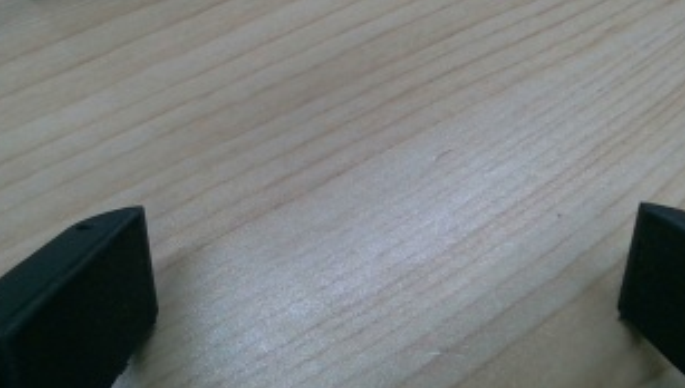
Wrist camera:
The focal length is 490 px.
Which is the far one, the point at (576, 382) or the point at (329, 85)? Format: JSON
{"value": "point at (329, 85)"}
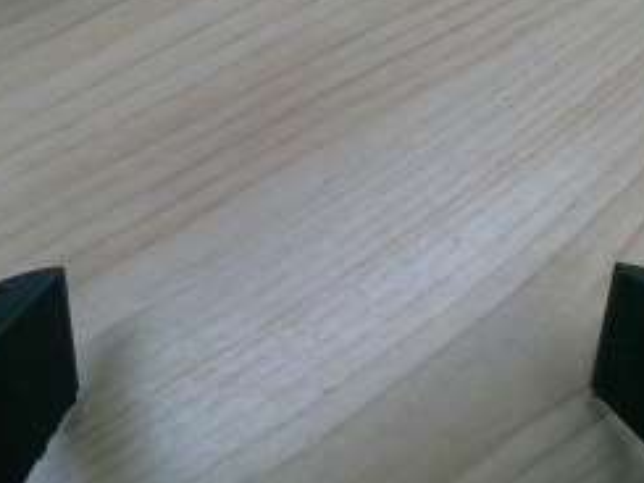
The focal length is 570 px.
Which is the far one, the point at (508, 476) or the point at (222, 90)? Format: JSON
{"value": "point at (222, 90)"}
